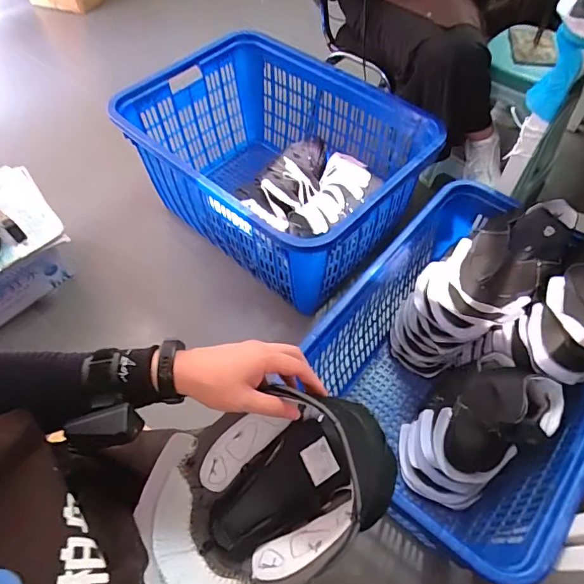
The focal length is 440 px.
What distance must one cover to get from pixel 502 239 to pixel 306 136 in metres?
0.85

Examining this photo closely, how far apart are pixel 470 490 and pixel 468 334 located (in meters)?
0.35

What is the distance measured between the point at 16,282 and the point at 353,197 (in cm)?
101.5

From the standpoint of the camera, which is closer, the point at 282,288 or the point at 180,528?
the point at 180,528

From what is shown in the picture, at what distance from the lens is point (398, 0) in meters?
1.22

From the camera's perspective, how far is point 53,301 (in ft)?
4.66

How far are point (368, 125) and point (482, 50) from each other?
342 mm

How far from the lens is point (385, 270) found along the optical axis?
1.01 metres

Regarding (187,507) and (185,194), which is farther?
(185,194)

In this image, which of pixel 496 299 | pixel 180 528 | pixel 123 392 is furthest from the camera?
pixel 496 299

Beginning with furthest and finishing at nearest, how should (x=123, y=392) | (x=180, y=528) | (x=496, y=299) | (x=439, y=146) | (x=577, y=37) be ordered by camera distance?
1. (x=439, y=146)
2. (x=496, y=299)
3. (x=577, y=37)
4. (x=180, y=528)
5. (x=123, y=392)

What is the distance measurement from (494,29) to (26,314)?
178.0 centimetres

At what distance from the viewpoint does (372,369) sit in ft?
3.98

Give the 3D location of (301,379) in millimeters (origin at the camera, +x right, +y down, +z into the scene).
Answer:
(11, 97, 484)

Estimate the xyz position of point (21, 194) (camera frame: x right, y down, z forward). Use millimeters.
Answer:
(-811, -291, 1310)

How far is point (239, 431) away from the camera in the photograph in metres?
0.50

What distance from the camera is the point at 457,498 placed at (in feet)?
3.23

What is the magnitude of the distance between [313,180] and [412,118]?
0.36 m

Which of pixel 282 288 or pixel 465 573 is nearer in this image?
pixel 465 573

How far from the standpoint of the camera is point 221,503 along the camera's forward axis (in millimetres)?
490

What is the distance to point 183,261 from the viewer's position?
1.84 meters

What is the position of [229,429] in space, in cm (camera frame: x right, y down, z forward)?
(-7.1, 15.7, 49.9)

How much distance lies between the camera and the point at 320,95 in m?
1.36
